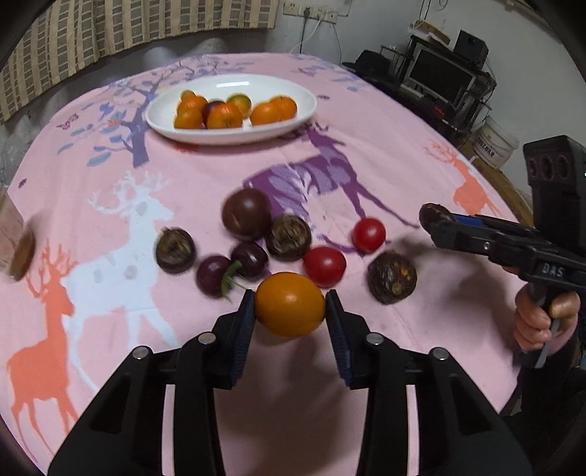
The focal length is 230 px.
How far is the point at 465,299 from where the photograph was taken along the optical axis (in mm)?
174

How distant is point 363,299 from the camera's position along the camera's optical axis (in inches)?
6.51

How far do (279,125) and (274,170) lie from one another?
0.054m

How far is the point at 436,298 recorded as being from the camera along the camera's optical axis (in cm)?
17.2

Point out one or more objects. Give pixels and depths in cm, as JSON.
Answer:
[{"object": "orange fruit", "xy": [290, 303], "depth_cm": 10.1}, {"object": "pink deer-print tablecloth", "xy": [403, 153], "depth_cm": 30.0}, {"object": "monitor", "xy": [439, 75], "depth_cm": 86.7}, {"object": "white oval plate", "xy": [278, 129], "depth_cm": 23.3}]

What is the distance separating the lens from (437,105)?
0.817 meters

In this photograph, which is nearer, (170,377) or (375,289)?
(170,377)

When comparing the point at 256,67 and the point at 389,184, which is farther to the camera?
the point at 256,67

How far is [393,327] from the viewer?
0.502ft

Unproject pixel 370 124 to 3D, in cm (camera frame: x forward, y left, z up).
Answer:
(33.4, -13.9, 20.1)

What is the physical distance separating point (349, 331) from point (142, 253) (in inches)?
6.59

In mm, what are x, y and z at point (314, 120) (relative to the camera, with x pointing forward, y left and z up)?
(312, -38, 186)

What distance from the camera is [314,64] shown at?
54.0cm

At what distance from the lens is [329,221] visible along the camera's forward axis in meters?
0.206

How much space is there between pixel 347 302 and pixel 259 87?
1.274ft

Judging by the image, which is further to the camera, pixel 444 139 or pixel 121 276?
pixel 444 139

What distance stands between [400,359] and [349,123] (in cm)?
35.4

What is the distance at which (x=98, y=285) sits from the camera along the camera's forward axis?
0.134 meters
